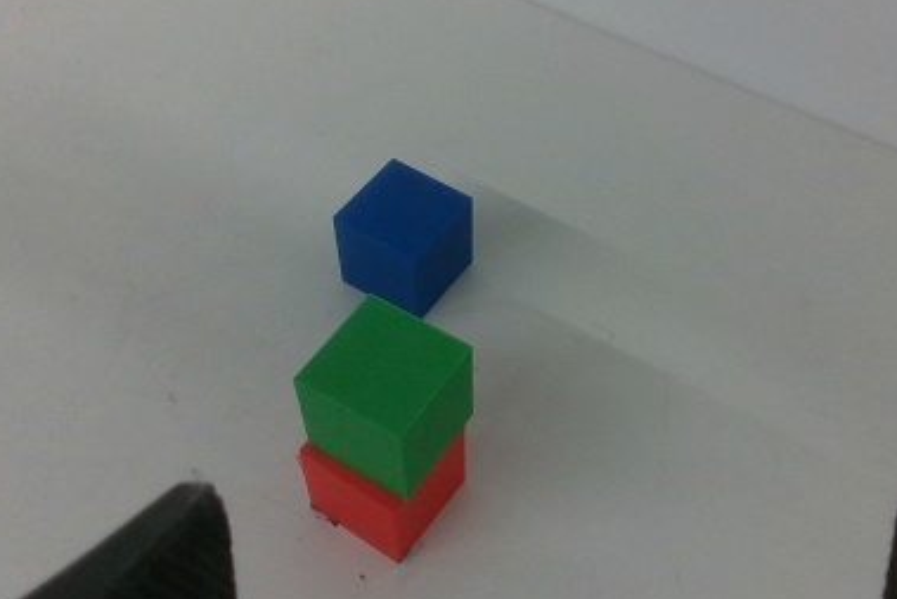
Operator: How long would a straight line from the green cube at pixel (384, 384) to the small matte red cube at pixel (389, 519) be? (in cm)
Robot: 6.8 cm
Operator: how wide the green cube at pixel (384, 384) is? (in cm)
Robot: 6.4 cm
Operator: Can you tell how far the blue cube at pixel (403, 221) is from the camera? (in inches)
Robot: 20.7 in
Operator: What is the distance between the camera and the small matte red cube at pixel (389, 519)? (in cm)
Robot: 43.7 cm
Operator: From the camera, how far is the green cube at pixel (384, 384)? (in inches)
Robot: 15.8 in
